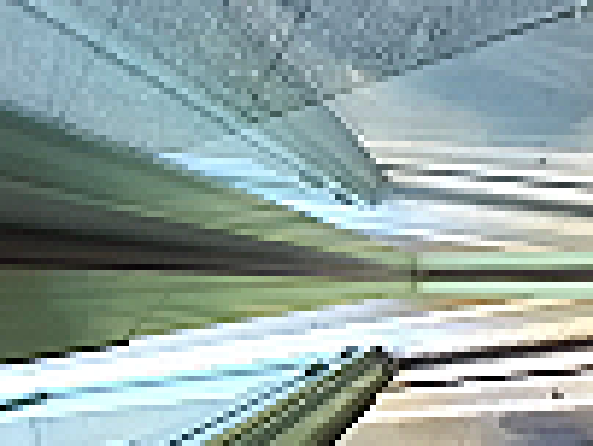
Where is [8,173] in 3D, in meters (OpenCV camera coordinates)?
(-0.111, -0.019, 0.194)

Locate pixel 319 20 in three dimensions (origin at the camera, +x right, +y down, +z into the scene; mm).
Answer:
(48, -441, 1163)

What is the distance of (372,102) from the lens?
1177 millimetres

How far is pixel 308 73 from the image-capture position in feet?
3.978

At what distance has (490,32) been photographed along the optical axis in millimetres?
1059

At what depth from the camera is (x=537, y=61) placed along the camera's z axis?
1.034 meters

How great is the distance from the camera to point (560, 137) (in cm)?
103.0

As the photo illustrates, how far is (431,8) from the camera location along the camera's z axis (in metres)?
1.086

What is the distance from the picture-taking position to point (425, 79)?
1.124m

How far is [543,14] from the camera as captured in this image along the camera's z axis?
3.333ft

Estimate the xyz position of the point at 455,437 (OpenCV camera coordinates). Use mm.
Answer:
(326, 448, 1151)

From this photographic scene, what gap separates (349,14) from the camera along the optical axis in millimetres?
1141
